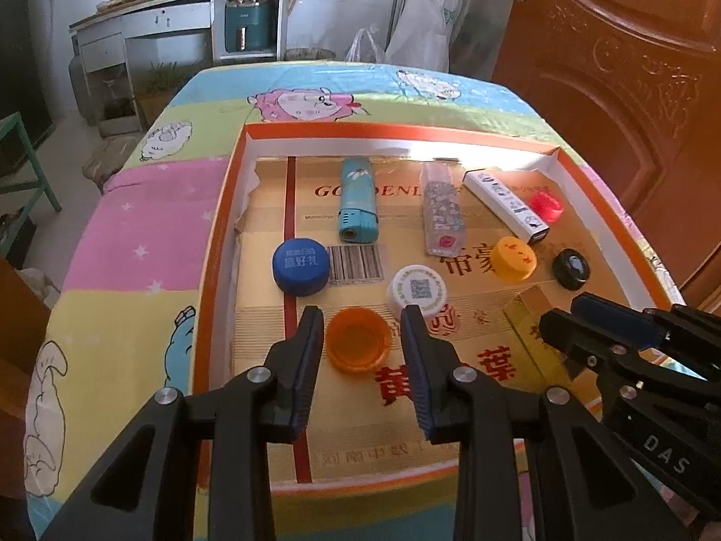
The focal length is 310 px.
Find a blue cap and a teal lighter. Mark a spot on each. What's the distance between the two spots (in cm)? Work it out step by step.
Blue cap: at (300, 266), depth ~ 15.2 cm
Teal lighter: at (357, 200), depth ~ 19.2 cm
Difference across the image ~ 4.6 cm
Depth difference = 19.2 - 15.2 = 4.0 cm
Straight-line distance = sqrt(difference across the image**2 + depth difference**2) = sqrt(4.6**2 + 4.0**2) = 6.1 cm
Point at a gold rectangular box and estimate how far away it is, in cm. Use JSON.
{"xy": [534, 321], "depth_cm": 14.8}
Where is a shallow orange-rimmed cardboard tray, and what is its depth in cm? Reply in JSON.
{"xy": [225, 204], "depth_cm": 16.3}
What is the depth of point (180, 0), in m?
0.94
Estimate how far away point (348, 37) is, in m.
1.62
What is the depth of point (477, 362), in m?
0.14
